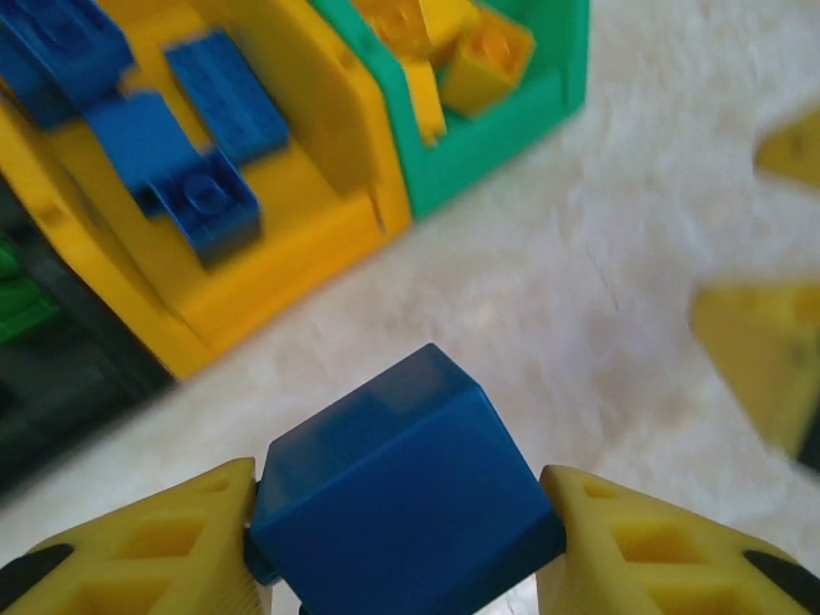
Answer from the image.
Query: Let me know the length of the blue brick at pixel [246, 124].
a. 196mm b. 343mm c. 112mm d. 64mm
Result: d
Query: Work out which of the green plastic bin at pixel [477, 146] and the blue lego at pixel [402, 505] is closer to the camera.
a. the blue lego b. the green plastic bin
Result: a
Query: What does the blue brick at pixel [246, 124] measure across?
a. 32mm b. 18mm
Result: a
Query: What's the depth to the blue brick at pixel [246, 124]?
a. 2168mm b. 1033mm c. 492mm d. 235mm
Result: d
